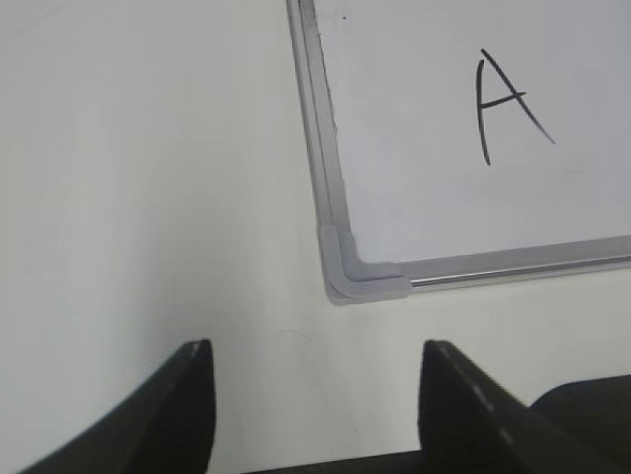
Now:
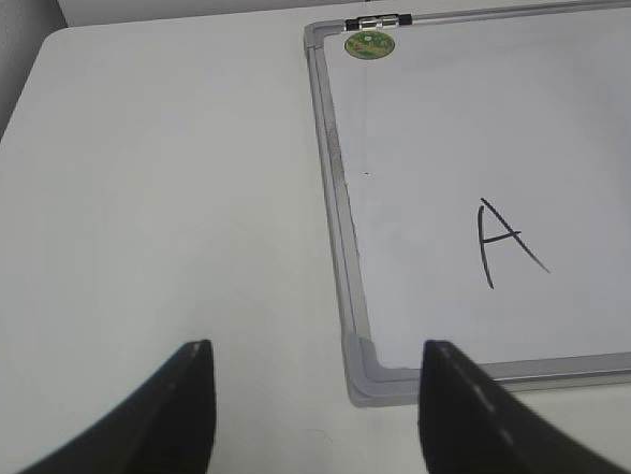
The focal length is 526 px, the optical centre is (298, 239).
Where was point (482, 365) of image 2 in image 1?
[472, 256]
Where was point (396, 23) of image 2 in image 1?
out of view
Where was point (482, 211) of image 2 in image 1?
[482, 66]
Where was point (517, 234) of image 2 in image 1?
[521, 96]
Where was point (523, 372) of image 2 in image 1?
[515, 262]
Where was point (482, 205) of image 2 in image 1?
[482, 59]
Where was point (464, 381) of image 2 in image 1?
on the gripper
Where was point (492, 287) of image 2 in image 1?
[488, 164]
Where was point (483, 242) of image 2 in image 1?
[481, 107]
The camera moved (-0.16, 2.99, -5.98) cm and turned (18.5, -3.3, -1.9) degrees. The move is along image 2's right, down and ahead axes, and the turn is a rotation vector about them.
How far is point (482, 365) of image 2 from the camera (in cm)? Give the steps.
Same point in image 1: (472, 256)
Lens distortion: small
Without the rotation = (472, 256) rotated by (-18.5, 3.3, 1.9) degrees = (516, 444)
Parallax in y = 444 - 365 = 79 px
Pixels from centre = 444 - 239 = 205 px
Depth = (focal length * move down - pixels from centre * move ahead) / parallax = (526 * 2.99 - 205 * (-5.98)) / 79 = (1572.74 - (-1225.9)) / 79 = 2798.64 / 79 = 35.4 cm
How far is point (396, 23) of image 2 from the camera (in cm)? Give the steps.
Same point in image 1: out of view, so can't triangulate
Estimated depth ~ 61.5 cm
